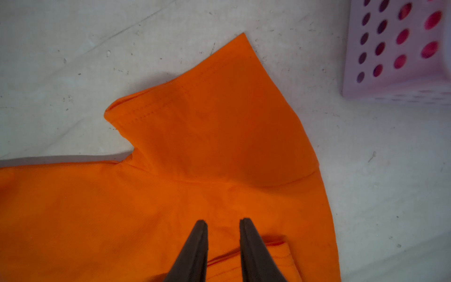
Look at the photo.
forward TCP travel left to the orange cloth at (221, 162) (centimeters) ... 6
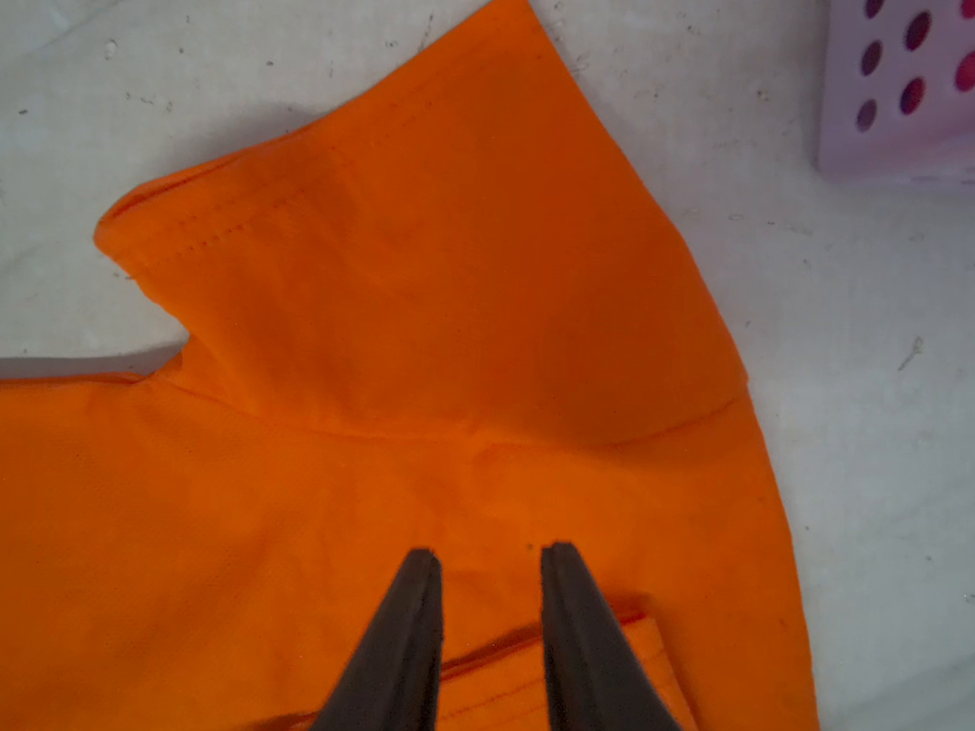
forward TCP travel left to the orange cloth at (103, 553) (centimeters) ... 4
